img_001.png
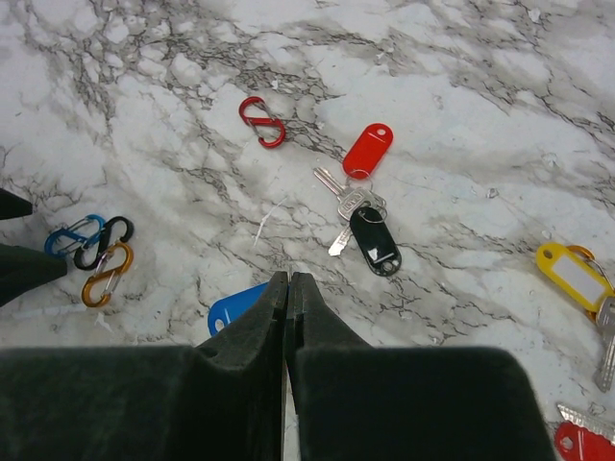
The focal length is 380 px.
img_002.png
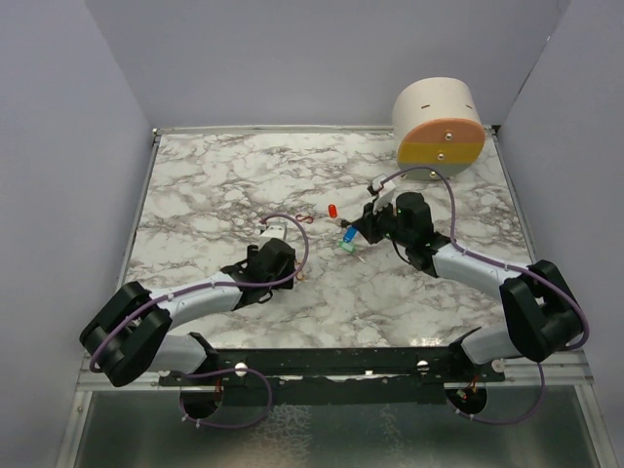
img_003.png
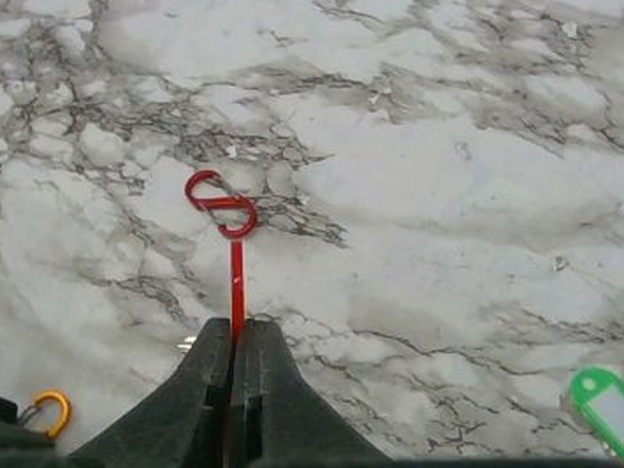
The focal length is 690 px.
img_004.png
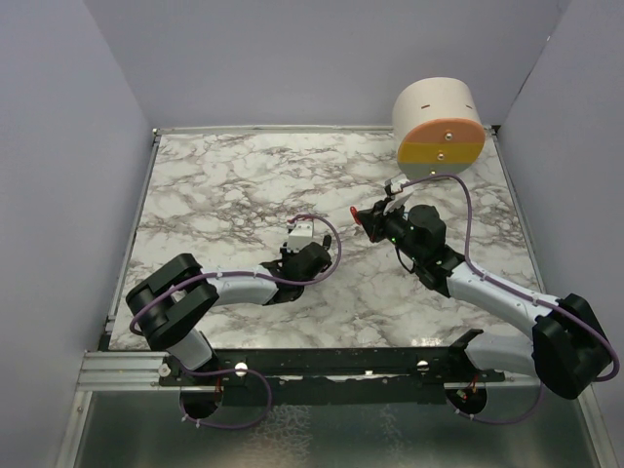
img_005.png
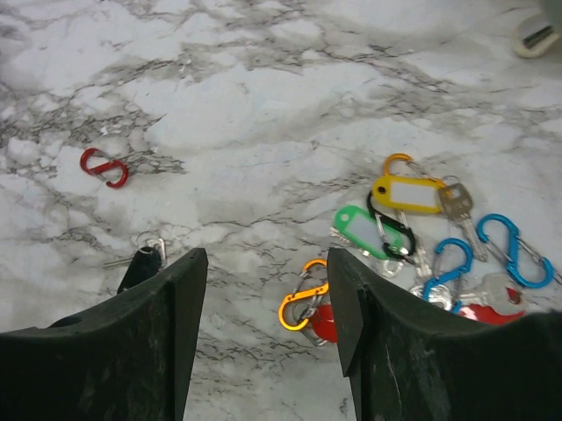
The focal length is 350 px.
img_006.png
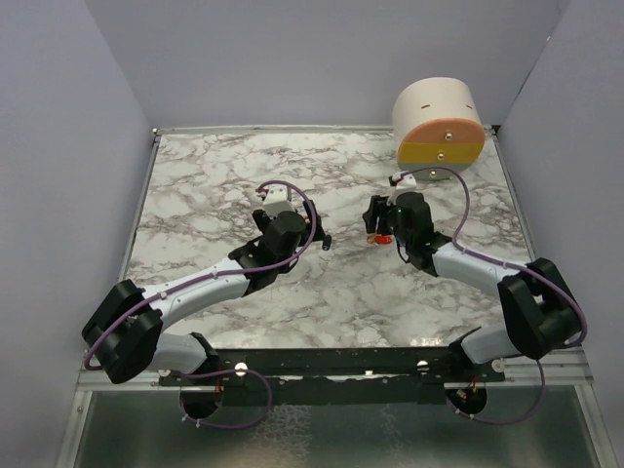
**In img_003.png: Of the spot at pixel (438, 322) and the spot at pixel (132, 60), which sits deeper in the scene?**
the spot at pixel (132, 60)

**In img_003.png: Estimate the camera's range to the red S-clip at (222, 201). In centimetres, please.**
37.2 cm

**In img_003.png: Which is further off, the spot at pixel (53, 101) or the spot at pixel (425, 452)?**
the spot at pixel (53, 101)

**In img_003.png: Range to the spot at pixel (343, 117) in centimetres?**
39.6 cm

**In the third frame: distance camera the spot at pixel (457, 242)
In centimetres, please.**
34.7 cm

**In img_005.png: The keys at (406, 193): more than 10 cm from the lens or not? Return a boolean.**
true

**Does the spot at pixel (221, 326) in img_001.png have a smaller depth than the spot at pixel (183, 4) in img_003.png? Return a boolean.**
true

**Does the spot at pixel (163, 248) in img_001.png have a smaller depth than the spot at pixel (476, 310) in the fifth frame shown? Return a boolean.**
false

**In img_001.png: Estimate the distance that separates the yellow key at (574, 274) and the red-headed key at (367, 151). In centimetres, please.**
14.9 cm

